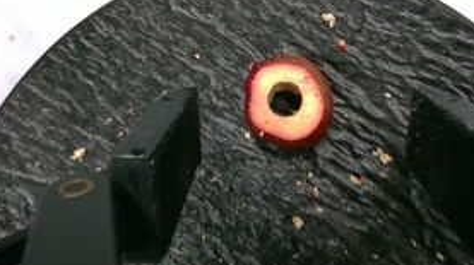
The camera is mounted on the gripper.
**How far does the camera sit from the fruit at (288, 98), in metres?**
0.121 metres

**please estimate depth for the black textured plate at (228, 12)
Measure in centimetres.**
13.9 centimetres

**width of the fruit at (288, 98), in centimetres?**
2.8 centimetres

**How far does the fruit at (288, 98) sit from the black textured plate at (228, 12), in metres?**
0.042 metres

